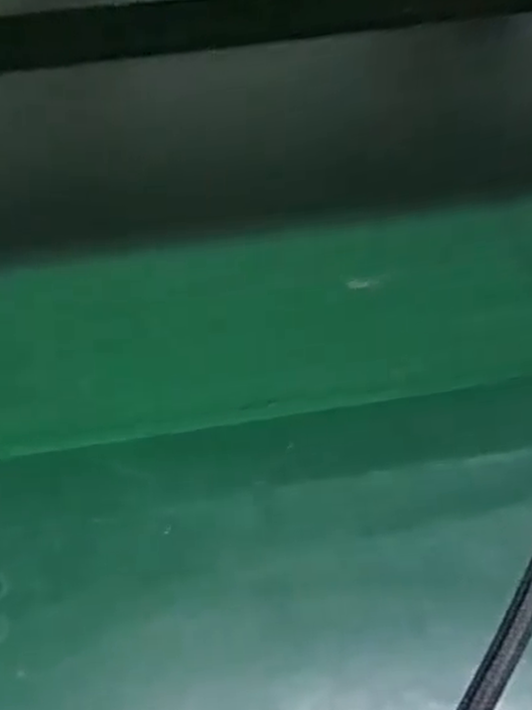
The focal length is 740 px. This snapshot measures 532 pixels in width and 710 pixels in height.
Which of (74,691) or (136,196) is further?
(136,196)

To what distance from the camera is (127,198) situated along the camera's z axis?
31.43 inches

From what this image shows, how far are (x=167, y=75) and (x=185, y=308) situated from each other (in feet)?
0.962

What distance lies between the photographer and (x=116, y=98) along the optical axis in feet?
2.490

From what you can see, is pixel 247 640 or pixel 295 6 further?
pixel 295 6

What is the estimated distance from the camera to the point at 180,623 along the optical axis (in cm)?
30.6

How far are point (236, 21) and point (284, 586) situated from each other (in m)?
0.470

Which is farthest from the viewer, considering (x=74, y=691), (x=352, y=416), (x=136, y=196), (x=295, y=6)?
(x=136, y=196)

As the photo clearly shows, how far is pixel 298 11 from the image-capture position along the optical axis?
609 mm

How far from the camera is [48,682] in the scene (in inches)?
11.06

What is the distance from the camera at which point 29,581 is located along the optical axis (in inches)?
11.96

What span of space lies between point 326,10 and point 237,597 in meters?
0.462

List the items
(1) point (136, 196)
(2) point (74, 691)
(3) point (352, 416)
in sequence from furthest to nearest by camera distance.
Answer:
(1) point (136, 196) → (3) point (352, 416) → (2) point (74, 691)

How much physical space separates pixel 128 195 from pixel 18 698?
0.608 metres

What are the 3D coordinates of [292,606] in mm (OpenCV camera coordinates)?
(11, 111, 314)

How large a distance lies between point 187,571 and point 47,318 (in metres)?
0.286

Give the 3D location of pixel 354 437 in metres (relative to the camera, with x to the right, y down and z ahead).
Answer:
(0.040, 0.041, 0.356)

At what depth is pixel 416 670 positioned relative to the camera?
30.4cm

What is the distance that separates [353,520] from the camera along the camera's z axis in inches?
13.26

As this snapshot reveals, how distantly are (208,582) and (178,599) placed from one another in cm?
1.5

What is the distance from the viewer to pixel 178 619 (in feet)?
1.005

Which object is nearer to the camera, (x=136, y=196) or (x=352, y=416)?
(x=352, y=416)

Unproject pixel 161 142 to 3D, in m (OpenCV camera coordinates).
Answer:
(-0.111, -0.209, 0.779)
